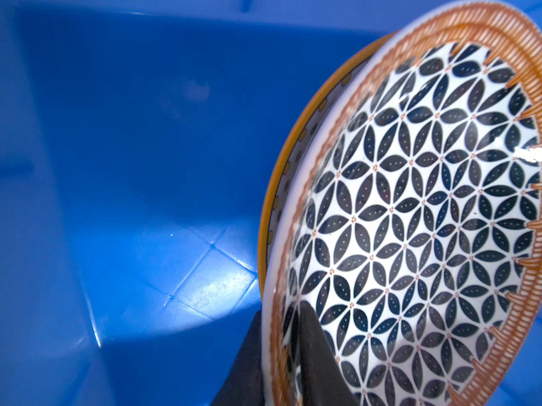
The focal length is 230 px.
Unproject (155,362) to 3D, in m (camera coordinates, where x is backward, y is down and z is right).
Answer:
(-0.140, 0.087, -0.067)

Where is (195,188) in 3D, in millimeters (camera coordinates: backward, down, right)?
(-124, -7, -40)

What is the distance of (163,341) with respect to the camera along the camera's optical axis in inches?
5.45

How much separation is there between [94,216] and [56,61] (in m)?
0.064

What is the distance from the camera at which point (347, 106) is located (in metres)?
0.069

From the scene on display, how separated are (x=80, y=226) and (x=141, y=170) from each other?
0.122 ft

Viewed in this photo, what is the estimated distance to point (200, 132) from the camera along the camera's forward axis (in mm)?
118

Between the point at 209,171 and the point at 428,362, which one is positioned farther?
the point at 428,362

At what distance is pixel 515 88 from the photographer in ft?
0.386

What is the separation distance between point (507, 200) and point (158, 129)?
0.221 metres

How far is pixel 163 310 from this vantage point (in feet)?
0.441

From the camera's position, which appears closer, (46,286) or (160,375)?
(46,286)

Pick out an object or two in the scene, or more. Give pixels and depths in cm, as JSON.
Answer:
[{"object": "black-and-white geometric plate", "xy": [428, 210], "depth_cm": 14.1}]

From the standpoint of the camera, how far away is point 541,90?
117 millimetres

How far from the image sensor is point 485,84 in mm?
115

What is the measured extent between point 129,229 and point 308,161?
101 millimetres

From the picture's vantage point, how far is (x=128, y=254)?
12.3 cm

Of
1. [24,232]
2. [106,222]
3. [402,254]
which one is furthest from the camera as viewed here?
[402,254]
